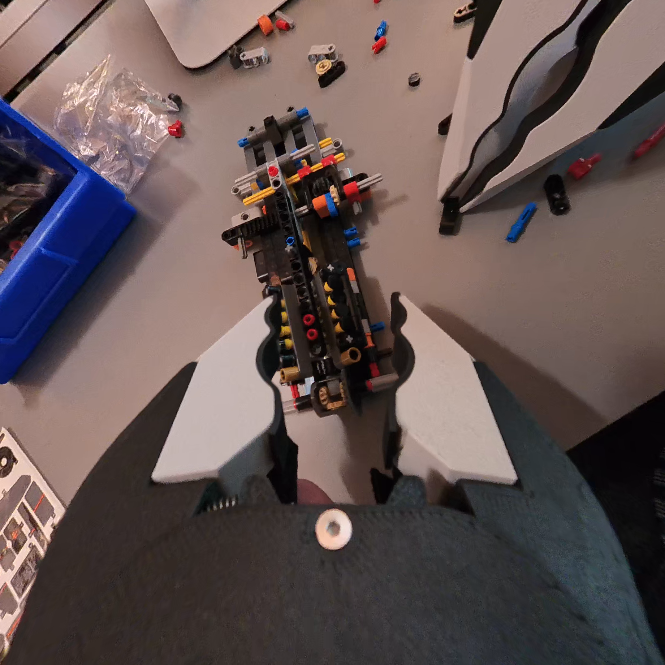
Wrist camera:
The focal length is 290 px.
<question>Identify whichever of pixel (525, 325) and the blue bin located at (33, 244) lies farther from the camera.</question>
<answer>The blue bin located at (33, 244).</answer>
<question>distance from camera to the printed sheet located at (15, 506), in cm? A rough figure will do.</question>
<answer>The depth is 23 cm.</answer>
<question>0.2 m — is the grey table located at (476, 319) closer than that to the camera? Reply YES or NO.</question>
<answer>YES.</answer>
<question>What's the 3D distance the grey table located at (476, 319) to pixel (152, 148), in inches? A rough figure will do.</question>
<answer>I'd say 12 in.</answer>
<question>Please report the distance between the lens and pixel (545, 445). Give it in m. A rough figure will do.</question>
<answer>Maybe 0.07 m.</answer>
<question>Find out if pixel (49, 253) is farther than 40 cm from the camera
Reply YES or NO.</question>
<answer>NO.</answer>
